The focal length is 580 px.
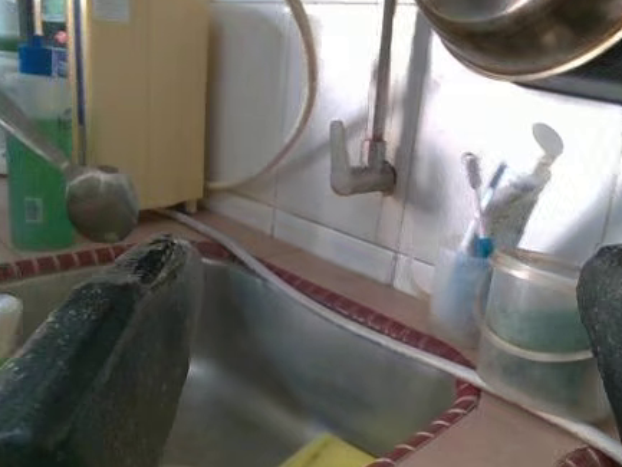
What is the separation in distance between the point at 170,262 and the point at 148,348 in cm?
1.7

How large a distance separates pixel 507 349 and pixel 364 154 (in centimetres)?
25.7

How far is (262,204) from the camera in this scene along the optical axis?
734mm

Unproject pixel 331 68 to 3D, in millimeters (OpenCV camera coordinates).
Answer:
(22, -178, 622)

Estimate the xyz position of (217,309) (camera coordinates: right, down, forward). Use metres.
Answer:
(-0.105, 0.086, 0.656)

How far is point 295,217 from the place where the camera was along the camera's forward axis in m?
0.695

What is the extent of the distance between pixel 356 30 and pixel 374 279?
0.850ft

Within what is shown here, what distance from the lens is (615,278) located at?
8.4cm

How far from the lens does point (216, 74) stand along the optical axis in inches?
29.96

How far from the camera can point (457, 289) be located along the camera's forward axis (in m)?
0.463

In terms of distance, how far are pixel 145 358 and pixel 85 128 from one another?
62.1cm

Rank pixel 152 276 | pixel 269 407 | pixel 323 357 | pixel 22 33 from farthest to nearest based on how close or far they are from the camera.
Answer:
pixel 22 33 > pixel 269 407 > pixel 323 357 > pixel 152 276

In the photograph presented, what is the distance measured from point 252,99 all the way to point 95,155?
196 mm

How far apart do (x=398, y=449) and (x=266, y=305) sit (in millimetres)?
284

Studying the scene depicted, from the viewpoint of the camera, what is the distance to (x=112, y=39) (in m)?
0.642

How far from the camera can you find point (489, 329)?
15.57 inches

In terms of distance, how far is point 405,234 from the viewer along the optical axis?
0.583m

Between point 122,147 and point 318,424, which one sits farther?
point 122,147

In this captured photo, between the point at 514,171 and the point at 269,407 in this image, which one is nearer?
the point at 514,171

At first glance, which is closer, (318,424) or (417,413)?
(417,413)

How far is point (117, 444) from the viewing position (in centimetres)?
6.7

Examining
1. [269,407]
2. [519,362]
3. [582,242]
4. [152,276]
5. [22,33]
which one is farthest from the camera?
[22,33]

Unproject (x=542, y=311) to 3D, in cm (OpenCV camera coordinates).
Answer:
(14.8, 5.0, 36.1)
